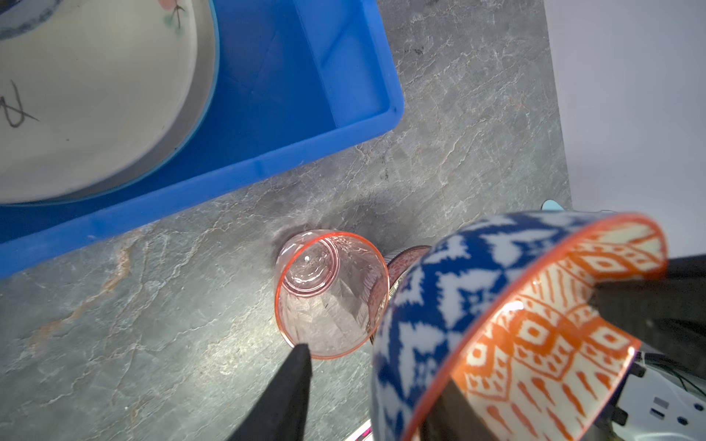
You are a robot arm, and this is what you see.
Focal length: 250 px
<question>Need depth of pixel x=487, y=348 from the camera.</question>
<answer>The depth is 12.9 centimetres.</answer>
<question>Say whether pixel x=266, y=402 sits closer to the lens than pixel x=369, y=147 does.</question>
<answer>Yes.</answer>
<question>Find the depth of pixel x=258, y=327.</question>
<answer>Pixel x=258, y=327 sits about 24.0 centimetres away.</answer>
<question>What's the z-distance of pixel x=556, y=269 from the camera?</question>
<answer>It's roughly 11.1 centimetres from the lens.</answer>
